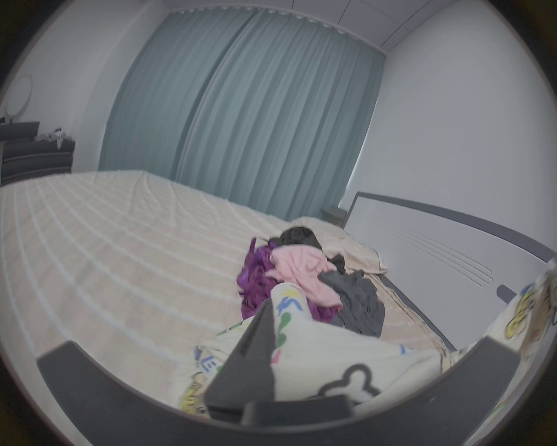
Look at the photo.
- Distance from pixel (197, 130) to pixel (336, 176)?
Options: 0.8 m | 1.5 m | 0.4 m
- 1.5 m
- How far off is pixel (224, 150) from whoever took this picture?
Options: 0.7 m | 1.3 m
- 1.3 m
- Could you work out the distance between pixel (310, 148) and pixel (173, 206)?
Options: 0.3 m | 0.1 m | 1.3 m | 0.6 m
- 1.3 m
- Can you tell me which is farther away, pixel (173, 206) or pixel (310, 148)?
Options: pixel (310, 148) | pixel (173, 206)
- pixel (310, 148)
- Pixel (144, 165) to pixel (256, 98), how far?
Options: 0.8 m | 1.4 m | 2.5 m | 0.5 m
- 1.4 m
